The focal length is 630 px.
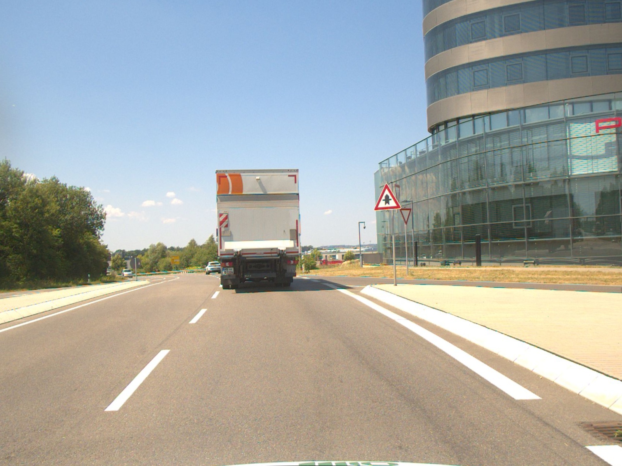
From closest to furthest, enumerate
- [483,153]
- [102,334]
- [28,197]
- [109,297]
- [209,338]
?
[209,338] → [102,334] → [109,297] → [483,153] → [28,197]

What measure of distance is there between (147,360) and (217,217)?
35.2 ft

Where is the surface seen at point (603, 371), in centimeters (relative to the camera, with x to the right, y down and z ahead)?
(287, 130, 616)

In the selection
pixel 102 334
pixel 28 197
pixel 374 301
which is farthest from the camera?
pixel 28 197

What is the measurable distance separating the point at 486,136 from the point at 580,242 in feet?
28.5

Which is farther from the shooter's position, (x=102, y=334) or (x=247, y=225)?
(x=247, y=225)

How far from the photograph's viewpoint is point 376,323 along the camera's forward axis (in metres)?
11.0

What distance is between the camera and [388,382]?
6645mm

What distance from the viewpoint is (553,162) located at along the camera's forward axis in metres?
37.0

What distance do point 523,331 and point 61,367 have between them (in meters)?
6.16

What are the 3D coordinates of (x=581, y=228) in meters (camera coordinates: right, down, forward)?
(15.48, -0.24, 35.84)

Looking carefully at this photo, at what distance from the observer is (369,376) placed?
6916 millimetres

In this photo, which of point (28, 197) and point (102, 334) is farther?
point (28, 197)

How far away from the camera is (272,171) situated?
62.2ft

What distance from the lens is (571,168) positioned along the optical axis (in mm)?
35948

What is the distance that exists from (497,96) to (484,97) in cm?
93

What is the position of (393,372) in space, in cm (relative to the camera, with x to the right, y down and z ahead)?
(92, 148, 699)

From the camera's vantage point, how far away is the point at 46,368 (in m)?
7.85

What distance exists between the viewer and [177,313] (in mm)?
14200

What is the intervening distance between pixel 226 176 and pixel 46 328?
7.81 m

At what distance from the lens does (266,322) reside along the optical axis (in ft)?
38.7

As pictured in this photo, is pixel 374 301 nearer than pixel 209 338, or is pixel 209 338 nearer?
pixel 209 338

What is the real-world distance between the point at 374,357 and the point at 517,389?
2.19m
